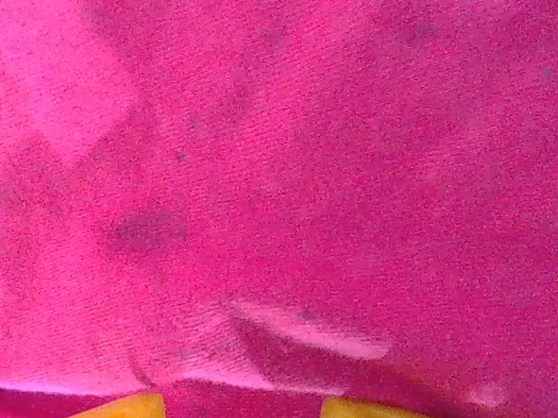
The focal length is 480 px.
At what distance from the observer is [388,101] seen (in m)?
0.07

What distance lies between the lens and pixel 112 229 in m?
0.08

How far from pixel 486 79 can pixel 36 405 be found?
4.03 inches

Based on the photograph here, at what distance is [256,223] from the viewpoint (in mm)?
76

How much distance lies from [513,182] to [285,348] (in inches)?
1.66

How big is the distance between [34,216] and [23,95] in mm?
21

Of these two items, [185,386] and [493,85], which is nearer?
[493,85]

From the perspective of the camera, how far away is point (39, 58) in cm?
8.1

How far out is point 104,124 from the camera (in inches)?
3.02

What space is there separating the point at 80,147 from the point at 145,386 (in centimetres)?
4.5

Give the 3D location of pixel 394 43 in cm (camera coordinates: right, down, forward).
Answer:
(1.5, -2.2, 6.8)

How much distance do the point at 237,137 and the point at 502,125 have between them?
0.04 m

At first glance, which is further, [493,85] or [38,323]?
[38,323]

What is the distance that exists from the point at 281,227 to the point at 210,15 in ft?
0.11

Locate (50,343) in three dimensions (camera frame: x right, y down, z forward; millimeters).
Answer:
(-43, 25, 86)

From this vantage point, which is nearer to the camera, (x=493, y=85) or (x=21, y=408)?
(x=493, y=85)

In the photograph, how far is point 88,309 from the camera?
0.09 meters

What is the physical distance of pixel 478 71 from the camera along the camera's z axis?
6.6 cm

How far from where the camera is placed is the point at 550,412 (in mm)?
74

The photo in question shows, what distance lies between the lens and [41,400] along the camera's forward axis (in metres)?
0.10

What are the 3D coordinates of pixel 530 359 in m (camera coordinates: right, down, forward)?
(0.037, 0.022, 0.073)
